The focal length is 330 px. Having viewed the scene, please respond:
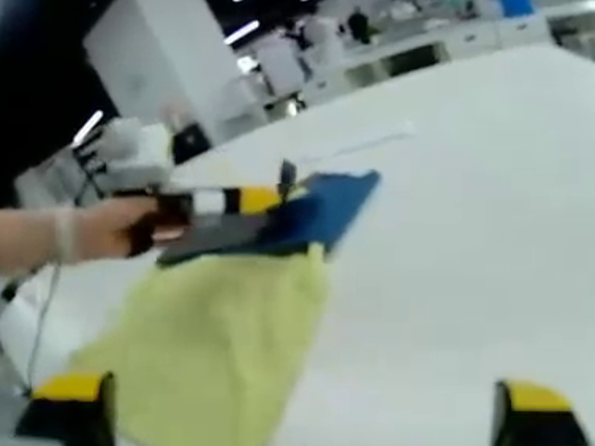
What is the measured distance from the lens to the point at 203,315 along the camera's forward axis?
0.326m

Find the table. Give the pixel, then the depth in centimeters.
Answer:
[568,228], 19.1 centimeters

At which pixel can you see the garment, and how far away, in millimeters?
(212,362), 257 millimeters

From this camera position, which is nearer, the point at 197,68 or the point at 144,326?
the point at 144,326

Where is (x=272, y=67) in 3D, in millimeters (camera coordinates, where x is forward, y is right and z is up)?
(2494, -200, 1272)

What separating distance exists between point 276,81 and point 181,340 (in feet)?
8.528

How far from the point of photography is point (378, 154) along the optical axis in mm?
494

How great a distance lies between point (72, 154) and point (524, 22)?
647.2cm

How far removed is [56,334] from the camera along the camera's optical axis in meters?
0.489

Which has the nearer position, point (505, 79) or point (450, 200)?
point (450, 200)

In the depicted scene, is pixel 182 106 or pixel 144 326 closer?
pixel 144 326

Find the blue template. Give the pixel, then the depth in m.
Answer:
(331,209), 0.393 m

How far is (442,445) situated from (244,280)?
0.260 metres

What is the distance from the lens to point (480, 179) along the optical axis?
0.306 m

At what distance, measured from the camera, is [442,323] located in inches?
7.60

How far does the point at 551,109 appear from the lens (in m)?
0.349

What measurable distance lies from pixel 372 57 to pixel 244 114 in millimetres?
1254

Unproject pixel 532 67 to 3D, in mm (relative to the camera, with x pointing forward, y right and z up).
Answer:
(543, 524, 348)

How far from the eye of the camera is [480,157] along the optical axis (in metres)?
0.341

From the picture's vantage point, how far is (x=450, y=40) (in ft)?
6.187
